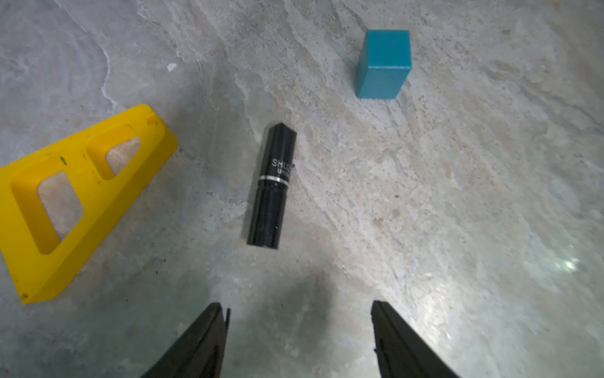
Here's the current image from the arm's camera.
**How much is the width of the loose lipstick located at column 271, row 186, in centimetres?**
2.0 cm

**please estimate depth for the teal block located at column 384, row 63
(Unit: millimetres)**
Approximately 138 mm.

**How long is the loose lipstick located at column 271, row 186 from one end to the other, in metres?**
That's around 0.075 m.

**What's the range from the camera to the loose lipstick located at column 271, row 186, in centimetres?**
Looks like 13.1 cm.

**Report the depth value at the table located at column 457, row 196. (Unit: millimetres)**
143 mm or so.

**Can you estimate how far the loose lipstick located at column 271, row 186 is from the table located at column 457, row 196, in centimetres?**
My estimate is 12.5 cm.

